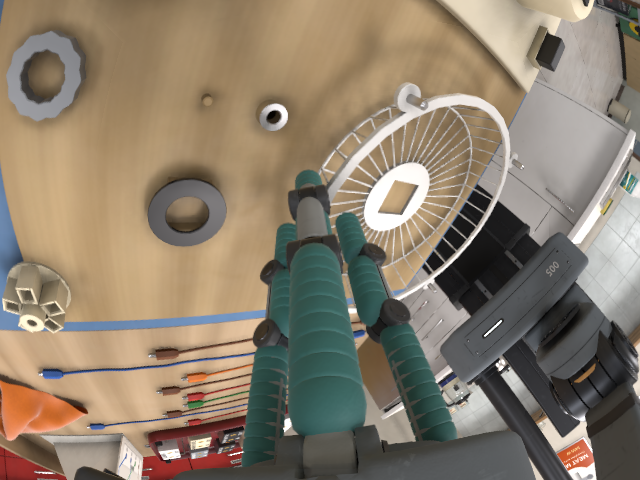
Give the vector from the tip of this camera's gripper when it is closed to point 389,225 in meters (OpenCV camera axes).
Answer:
(0.075, -0.005, 0.122)

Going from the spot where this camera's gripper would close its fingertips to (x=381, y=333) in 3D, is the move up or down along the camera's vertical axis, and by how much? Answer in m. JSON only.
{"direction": "down", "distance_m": 0.052}

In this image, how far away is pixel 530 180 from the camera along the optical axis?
43.18 inches

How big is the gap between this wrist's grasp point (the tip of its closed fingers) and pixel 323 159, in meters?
0.062

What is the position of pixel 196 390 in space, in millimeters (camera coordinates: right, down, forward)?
(-197, 240, 395)

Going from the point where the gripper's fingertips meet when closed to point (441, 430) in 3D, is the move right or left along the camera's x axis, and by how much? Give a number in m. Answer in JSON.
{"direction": "right", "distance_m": 0.045}

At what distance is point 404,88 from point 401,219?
173mm

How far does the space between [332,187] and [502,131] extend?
0.170 metres

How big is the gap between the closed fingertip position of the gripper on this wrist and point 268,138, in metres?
0.064

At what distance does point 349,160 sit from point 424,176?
13.7 centimetres

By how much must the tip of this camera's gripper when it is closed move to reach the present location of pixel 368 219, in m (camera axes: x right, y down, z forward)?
(0.049, -0.009, 0.100)

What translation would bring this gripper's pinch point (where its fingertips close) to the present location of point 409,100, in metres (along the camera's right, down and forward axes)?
(0.053, -0.069, -0.028)

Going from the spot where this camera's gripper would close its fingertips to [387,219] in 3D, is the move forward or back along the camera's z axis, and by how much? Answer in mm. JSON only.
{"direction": "forward", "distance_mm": 113}

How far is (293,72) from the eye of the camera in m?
0.157

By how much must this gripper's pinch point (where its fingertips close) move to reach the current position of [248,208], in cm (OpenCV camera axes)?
(-5.0, -1.3, 3.5)

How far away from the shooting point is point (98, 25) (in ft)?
0.287

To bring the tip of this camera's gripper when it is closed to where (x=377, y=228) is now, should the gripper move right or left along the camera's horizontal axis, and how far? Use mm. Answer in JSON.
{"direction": "right", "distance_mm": 61}

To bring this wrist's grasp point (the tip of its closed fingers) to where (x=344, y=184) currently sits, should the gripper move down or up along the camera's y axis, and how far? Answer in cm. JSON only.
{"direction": "up", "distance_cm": 3.6}

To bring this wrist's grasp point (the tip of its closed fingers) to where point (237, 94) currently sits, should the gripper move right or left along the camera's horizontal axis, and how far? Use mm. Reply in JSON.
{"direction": "left", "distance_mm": 46}

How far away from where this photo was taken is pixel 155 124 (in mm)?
140
